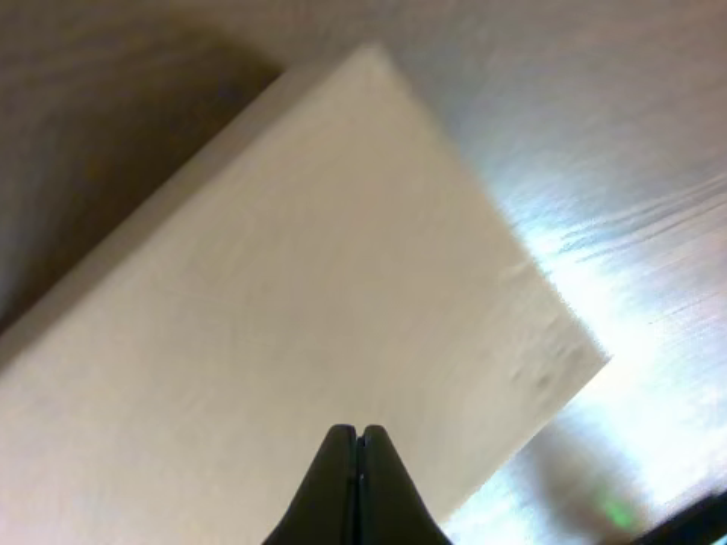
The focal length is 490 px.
the point at (433, 436) distance to camera ... 18 cm
depth to the point at (208, 327) ... 15 cm
nearer of the point at (383, 105) and the point at (79, 123) ... the point at (383, 105)
lens-to-point at (259, 376) distance ... 16 cm
